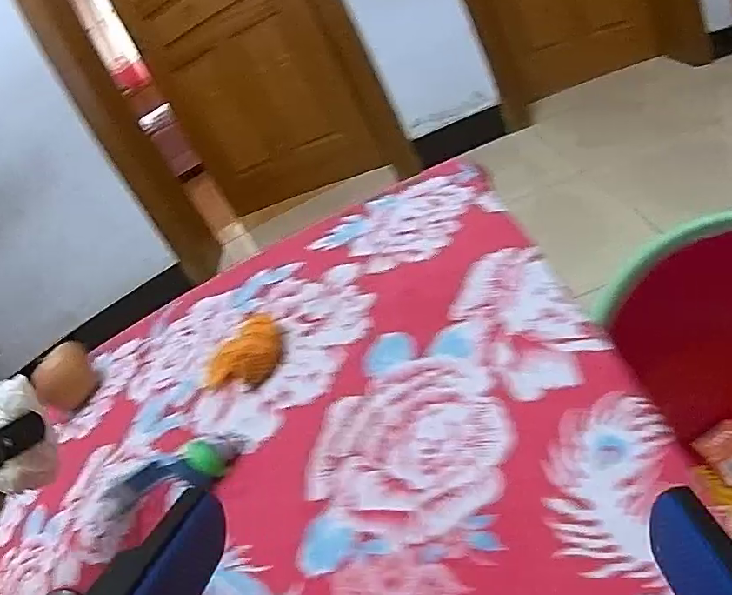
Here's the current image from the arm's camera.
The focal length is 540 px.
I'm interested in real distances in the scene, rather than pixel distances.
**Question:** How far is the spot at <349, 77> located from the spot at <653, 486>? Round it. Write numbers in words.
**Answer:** one hundred eighty-four centimetres

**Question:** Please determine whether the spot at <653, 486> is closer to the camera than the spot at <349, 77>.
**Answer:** yes

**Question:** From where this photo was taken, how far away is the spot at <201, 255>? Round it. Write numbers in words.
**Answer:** two hundred four centimetres

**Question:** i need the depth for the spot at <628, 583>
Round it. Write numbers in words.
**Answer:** sixteen centimetres

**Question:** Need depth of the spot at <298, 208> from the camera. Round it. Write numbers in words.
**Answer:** two hundred eighteen centimetres

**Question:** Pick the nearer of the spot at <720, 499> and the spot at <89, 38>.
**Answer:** the spot at <720, 499>

